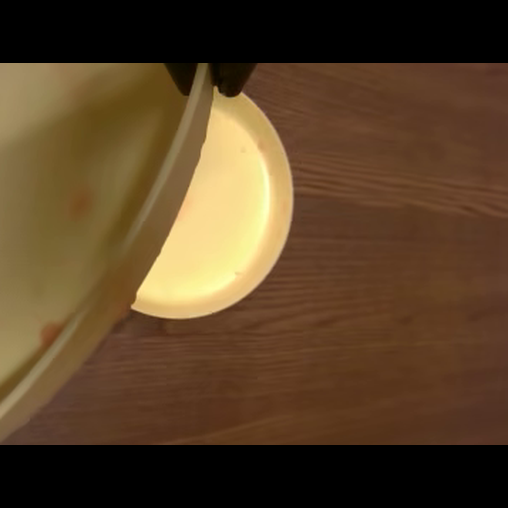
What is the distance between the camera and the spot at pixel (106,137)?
approx. 10.5 cm
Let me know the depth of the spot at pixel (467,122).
approx. 53.4 cm
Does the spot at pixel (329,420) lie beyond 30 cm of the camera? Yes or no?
yes
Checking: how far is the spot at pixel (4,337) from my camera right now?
approx. 9.6 cm
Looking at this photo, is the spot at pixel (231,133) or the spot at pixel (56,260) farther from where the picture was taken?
the spot at pixel (231,133)
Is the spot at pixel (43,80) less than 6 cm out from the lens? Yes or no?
no
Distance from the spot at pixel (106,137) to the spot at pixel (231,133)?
approx. 28.1 cm
